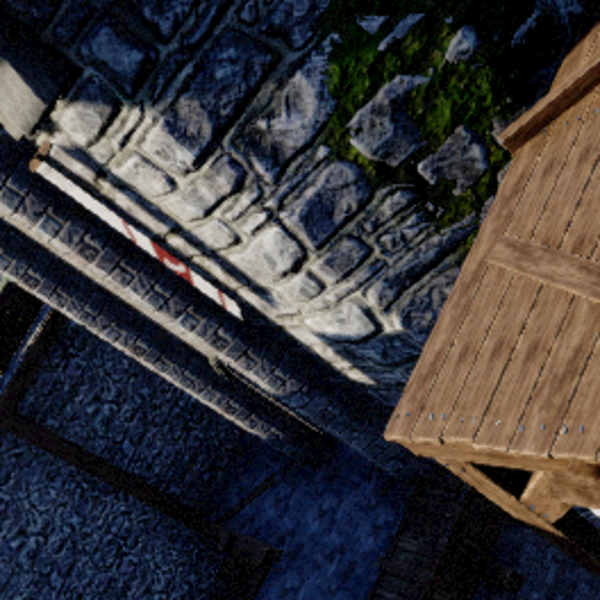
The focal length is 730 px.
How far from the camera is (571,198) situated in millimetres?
5637

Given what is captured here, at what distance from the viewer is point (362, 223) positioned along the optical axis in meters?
7.52

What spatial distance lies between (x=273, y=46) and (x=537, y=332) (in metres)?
3.35

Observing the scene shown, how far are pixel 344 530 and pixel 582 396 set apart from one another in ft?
25.9

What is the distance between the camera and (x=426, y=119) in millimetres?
7051

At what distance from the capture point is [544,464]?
4621mm

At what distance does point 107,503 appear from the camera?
46.8ft

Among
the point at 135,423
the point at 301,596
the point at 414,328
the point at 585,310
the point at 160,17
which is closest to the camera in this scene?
the point at 585,310

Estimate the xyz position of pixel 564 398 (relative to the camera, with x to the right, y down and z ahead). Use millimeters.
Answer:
(1593, 628, 4477)

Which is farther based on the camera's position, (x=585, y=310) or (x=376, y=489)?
(x=376, y=489)

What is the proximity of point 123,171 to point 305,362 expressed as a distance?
12.2 ft

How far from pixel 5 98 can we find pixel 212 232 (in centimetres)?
233

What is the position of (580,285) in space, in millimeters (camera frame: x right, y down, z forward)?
(1815, -52, 4965)

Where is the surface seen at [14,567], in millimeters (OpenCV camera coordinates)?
(-5553, 5174, 13112)

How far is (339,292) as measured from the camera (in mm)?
7975

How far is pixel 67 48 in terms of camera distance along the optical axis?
21.2ft

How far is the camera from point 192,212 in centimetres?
759

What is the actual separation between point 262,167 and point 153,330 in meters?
5.40

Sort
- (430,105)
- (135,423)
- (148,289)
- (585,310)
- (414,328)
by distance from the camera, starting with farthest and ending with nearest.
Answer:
(135,423) → (148,289) → (414,328) → (430,105) → (585,310)

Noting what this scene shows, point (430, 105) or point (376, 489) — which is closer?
point (430, 105)

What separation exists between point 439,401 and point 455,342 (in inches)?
20.7

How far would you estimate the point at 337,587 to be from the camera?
35.5ft

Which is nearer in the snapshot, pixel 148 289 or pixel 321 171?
pixel 321 171
